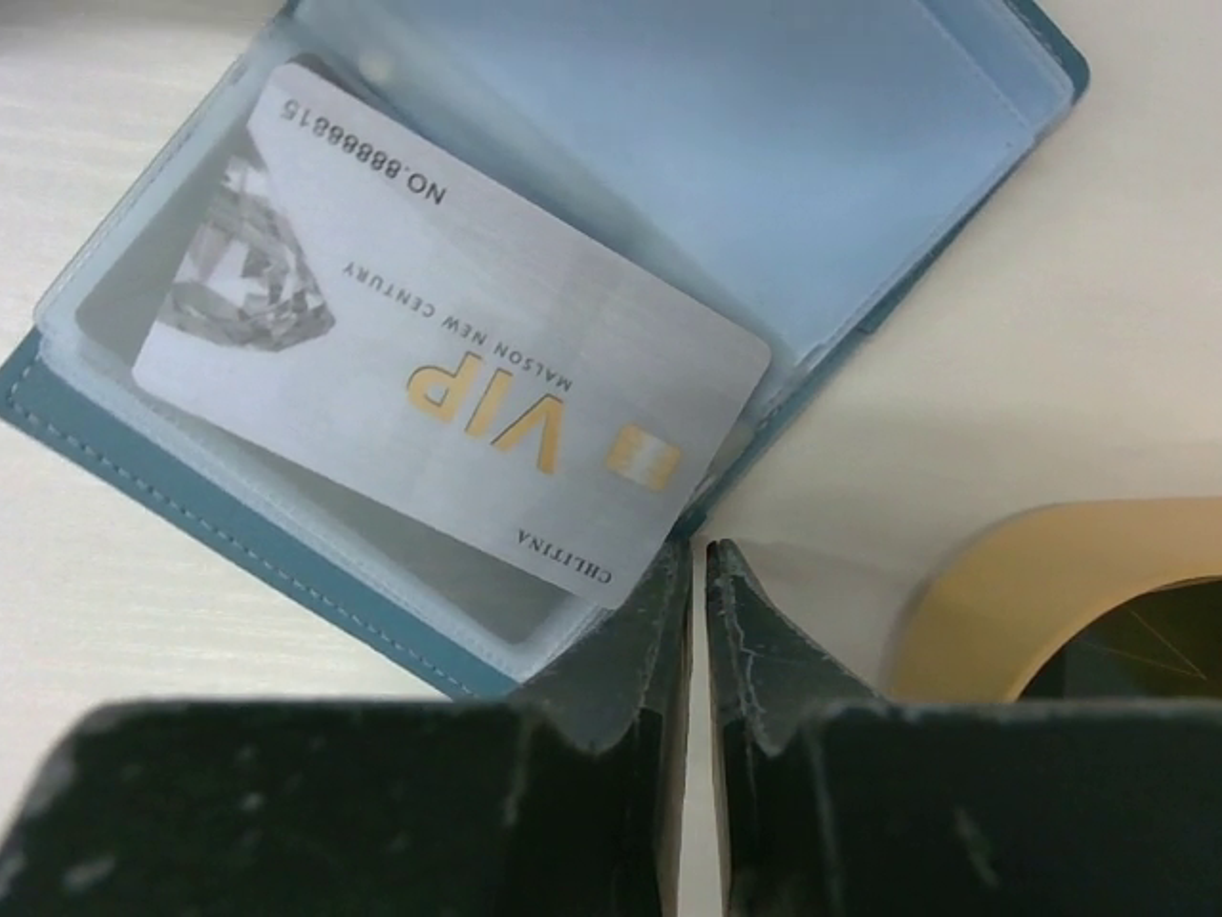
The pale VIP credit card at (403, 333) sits 0.127 meters from the camera.
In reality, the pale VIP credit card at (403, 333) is 0.053 meters wide.
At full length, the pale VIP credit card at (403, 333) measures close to 0.085 meters.
